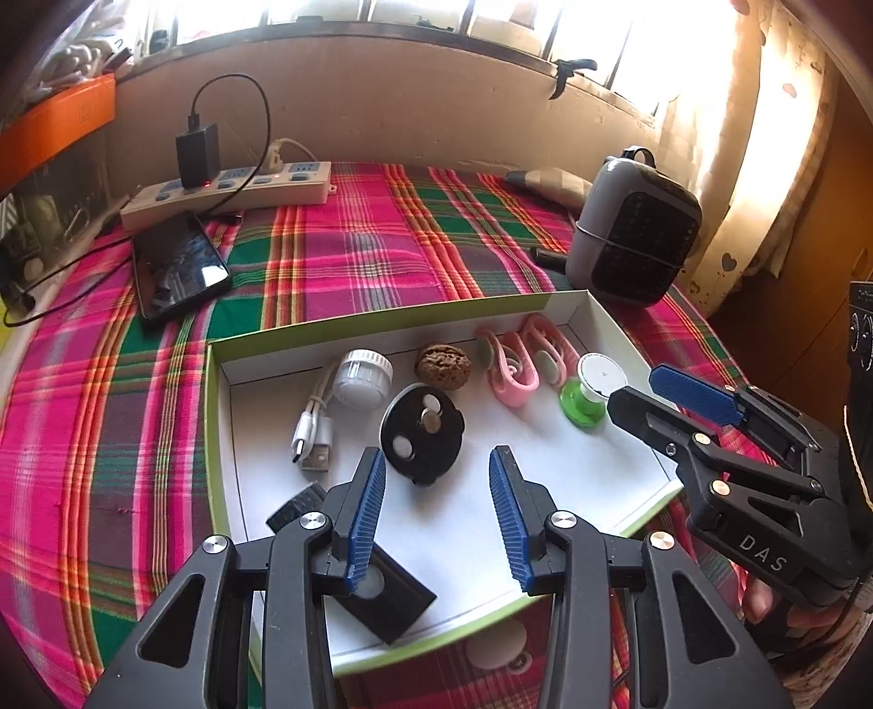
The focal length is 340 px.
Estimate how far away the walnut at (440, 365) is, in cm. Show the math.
Physical size ≈ 2.9 cm
Endpoints: (416, 356), (469, 377)
Apparent size = √((469 - 416)² + (377 - 356)²) = 57 px
Depth = focal length × physical size / apparent size = 340 × 2.9 / 57 = 17.3 cm
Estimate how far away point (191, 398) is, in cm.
14.9
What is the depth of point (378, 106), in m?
0.358
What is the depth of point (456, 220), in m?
0.326
